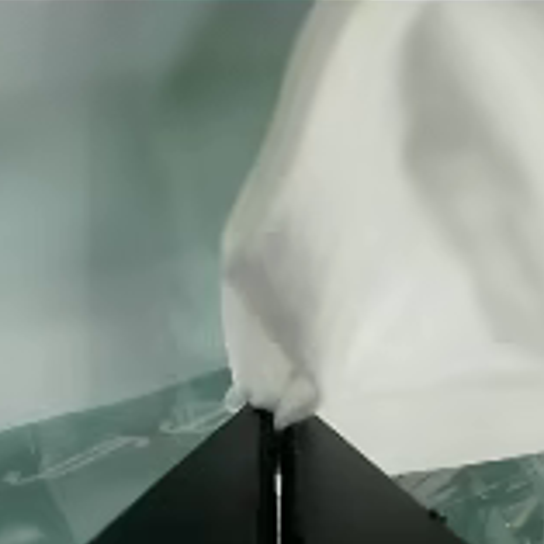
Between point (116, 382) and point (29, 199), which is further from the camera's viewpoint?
point (116, 382)

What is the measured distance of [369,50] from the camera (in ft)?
0.439

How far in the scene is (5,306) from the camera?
0.473ft

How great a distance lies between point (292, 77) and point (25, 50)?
42 millimetres

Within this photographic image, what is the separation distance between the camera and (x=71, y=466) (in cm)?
18.9

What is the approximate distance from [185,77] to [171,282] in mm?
46

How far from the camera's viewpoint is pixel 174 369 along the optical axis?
17.9 centimetres

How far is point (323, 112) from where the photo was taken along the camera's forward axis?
137 millimetres

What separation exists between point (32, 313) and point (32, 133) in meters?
0.040

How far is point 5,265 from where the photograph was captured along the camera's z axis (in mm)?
137

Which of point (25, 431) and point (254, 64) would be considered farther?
point (25, 431)

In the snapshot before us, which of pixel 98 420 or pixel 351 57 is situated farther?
pixel 98 420

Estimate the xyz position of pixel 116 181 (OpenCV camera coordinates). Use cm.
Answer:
(-2.5, -1.4, 13.4)

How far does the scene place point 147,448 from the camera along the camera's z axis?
0.198m

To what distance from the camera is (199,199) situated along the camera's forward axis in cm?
14.4

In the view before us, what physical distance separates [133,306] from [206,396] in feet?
0.139

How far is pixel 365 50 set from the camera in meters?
0.133

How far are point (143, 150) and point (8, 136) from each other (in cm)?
2.1

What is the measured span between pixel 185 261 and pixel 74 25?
2.15 inches

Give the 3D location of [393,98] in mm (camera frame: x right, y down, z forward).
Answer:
(21, -30, 143)

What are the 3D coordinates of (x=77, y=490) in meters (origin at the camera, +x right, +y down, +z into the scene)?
(-0.046, 0.052, 0.198)
